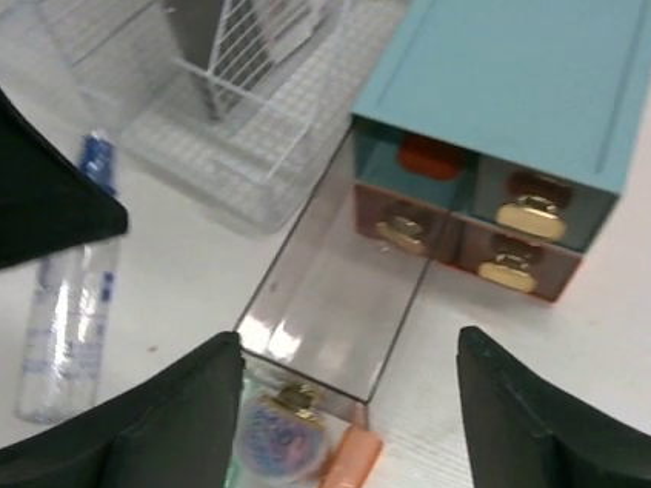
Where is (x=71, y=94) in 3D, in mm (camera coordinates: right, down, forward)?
(-237, -140, 590)

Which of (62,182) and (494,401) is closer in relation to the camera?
(494,401)

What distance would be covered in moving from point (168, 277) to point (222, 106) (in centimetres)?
16.4

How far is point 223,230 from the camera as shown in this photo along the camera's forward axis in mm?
502

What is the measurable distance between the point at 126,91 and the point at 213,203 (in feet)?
0.522

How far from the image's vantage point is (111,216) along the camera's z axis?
261 millimetres

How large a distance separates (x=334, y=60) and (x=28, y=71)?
29.6cm

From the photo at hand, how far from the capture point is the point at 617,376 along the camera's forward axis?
414 millimetres

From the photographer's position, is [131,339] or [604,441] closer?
[604,441]

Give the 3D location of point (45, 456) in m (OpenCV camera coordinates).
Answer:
(-0.035, 0.026, 0.077)

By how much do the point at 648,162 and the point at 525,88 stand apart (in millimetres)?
213

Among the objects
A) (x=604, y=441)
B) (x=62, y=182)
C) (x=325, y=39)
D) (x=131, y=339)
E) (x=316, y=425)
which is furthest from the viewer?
(x=325, y=39)

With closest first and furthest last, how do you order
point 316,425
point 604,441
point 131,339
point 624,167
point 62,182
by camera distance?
point 604,441
point 62,182
point 624,167
point 316,425
point 131,339

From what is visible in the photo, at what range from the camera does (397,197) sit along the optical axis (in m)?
0.414

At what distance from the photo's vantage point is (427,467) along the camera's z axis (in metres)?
0.394

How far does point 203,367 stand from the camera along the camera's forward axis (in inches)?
4.60

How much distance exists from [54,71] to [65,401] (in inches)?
17.16

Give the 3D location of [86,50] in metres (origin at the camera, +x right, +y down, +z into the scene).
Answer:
(-0.232, -0.189, 0.616)

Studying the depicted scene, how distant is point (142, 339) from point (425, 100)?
267 millimetres

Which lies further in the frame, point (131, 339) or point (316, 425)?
point (131, 339)

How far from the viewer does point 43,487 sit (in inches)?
2.42

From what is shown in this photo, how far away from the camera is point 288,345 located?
17.56 inches

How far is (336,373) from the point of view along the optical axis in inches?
17.02
